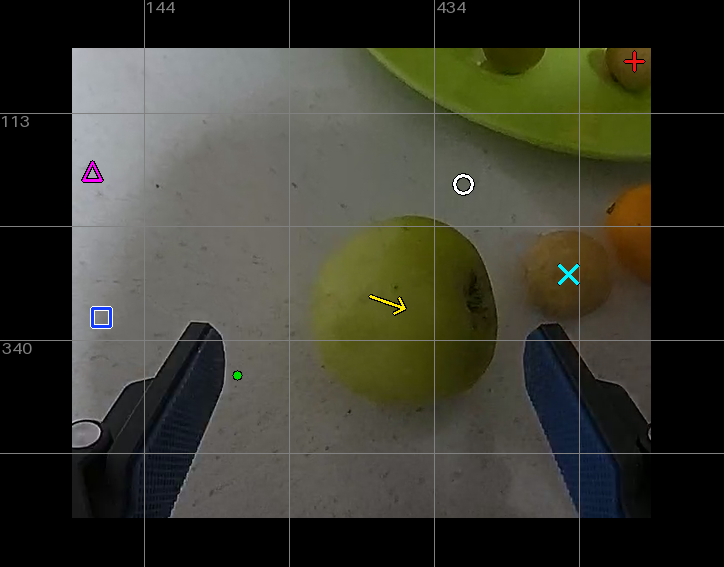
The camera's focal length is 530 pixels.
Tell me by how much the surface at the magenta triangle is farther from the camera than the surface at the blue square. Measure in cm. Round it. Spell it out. three centimetres
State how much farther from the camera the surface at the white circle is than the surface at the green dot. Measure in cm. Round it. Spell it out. three centimetres
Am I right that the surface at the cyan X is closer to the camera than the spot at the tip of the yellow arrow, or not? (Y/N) N
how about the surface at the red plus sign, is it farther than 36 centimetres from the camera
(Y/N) N
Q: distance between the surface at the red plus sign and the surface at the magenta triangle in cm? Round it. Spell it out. twenty-four centimetres
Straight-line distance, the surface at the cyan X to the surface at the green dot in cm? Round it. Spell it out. ten centimetres
